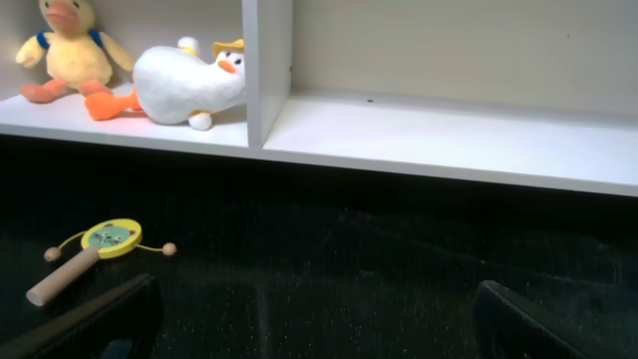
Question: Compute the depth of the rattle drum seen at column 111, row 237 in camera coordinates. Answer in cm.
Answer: 30.7 cm

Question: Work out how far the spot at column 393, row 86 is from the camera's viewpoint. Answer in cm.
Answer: 45.9 cm

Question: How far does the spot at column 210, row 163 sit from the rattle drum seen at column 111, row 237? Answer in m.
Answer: 0.177 m

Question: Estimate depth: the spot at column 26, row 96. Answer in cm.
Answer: 37.2 cm

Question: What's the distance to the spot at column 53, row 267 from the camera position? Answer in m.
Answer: 0.290 m

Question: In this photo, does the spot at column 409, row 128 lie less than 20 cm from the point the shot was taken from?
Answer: no

